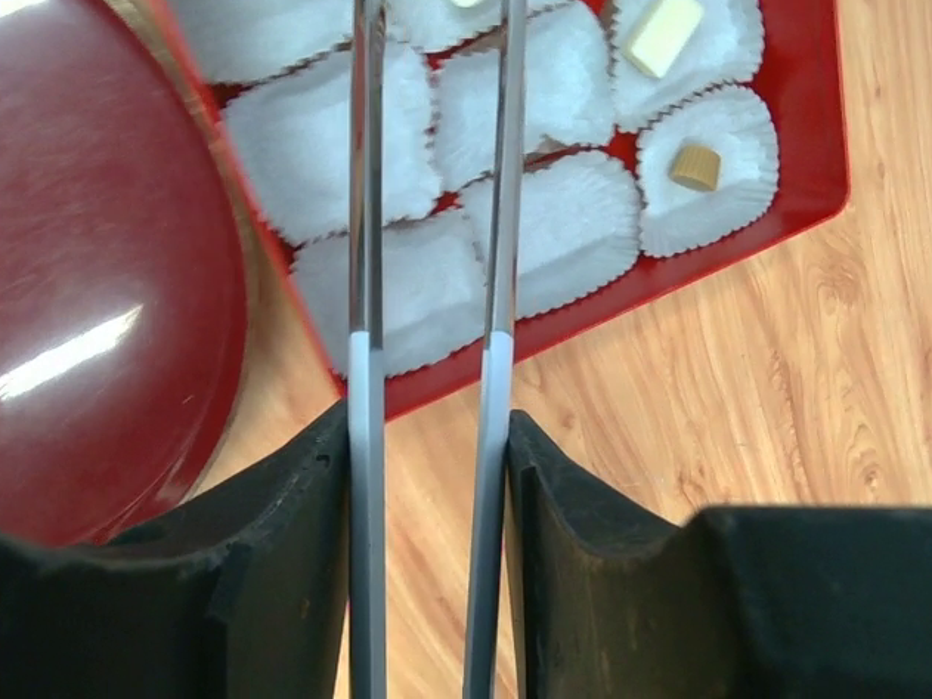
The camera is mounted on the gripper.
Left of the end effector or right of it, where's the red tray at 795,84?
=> Right.
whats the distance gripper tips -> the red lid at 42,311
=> Roughly 0.198 m.
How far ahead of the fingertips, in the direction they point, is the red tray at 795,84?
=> Roughly 0.197 m.
